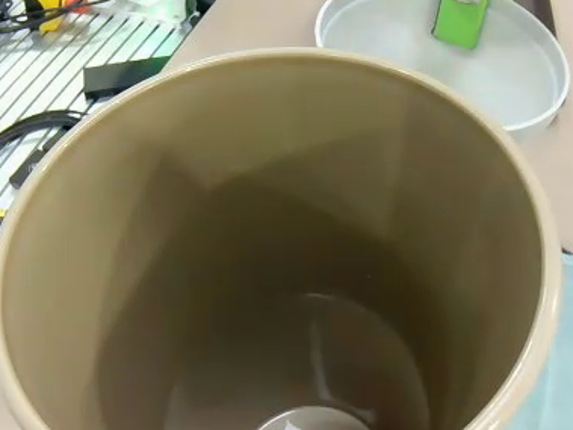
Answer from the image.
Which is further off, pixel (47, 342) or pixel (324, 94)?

Pixel (324, 94).

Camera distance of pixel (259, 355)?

Roughly 15.7 centimetres.

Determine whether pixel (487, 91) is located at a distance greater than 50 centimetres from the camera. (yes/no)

No.

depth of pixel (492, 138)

Roughly 9.2 centimetres.

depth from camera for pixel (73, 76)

Roughly 77.3 centimetres.

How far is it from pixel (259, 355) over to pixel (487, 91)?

Roughly 17.1 centimetres.

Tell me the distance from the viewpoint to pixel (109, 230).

Roughly 11.0 centimetres.

